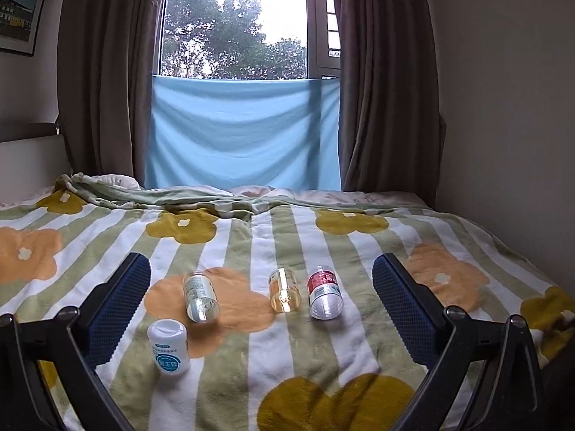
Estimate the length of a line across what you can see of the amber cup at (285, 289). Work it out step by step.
Real size: about 5.6 cm
Edges: (269, 292), (298, 288)
Apparent size = sqrt((298 - 269)^2 + (292 - 288)^2) = 29 px
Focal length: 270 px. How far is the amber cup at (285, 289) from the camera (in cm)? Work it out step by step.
Distance from the camera = focal length * real size / apparent size = 270 * 5.6 / 29 = 52.1 cm
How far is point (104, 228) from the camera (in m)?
0.755
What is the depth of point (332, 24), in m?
1.296
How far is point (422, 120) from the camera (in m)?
1.205
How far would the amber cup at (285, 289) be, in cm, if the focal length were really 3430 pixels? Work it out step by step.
Distance from the camera = focal length * real size / apparent size = 3430 * 5.6 / 29 = 662.3 cm
